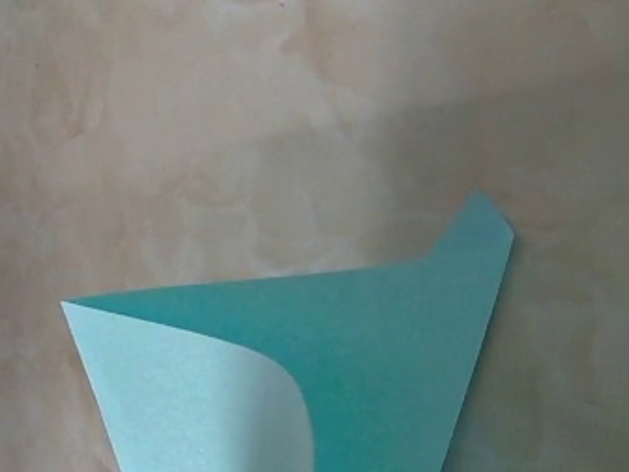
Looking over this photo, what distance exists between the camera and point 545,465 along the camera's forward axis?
0.116 metres

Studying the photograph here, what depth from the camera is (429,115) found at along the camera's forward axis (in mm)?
126

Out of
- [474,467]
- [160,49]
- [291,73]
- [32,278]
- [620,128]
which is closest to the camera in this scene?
[620,128]

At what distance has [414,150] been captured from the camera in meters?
0.129

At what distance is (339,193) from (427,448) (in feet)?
0.166

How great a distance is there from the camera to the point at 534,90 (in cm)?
11.3

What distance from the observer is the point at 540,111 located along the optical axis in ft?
0.367

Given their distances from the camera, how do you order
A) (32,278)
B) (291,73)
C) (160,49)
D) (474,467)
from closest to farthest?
(474,467)
(291,73)
(160,49)
(32,278)

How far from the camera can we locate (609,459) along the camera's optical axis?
108 millimetres

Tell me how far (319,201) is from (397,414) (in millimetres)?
47

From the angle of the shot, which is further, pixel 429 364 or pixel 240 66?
pixel 240 66

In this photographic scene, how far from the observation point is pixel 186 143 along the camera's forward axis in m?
0.178

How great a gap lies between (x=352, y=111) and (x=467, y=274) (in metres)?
0.039

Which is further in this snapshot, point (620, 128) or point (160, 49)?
point (160, 49)

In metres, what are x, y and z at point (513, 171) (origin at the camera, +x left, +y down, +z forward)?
(-0.031, -0.010, 0.116)

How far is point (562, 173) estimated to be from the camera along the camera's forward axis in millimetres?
110

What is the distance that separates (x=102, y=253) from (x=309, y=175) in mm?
92

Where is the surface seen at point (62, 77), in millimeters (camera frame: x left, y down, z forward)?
(74, -46, 221)

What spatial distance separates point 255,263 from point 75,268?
90 mm

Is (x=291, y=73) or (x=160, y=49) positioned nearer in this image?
(x=291, y=73)

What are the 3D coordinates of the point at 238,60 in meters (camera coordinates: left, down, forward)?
(0.016, -0.037, 0.161)

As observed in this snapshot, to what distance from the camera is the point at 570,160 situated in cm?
10.9
